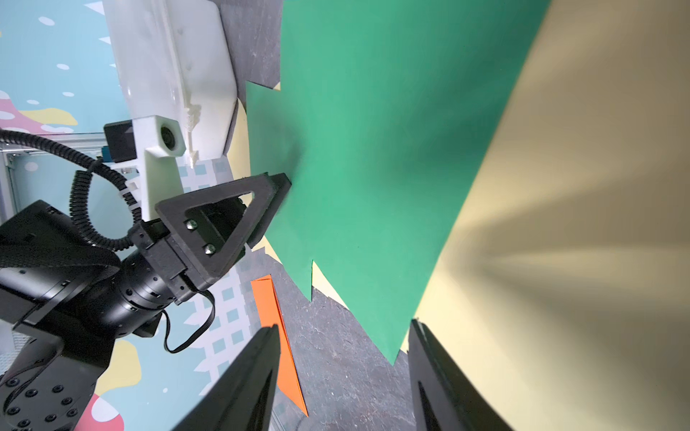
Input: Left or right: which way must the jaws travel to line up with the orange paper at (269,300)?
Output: Left.
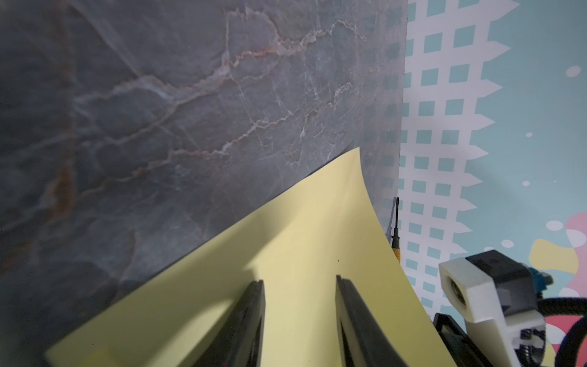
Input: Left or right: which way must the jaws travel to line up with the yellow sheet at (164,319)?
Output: Left.
